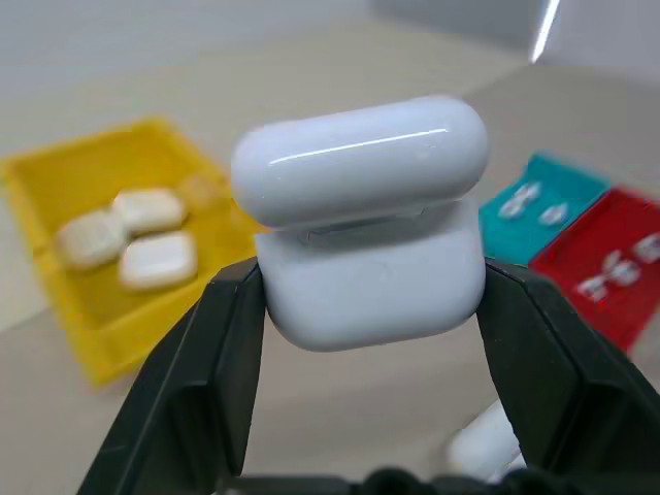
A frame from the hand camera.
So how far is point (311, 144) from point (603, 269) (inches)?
11
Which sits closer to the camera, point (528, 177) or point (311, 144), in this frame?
point (311, 144)
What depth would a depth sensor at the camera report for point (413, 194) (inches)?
3
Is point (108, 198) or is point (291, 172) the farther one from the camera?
point (108, 198)
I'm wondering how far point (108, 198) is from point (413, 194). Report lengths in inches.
13
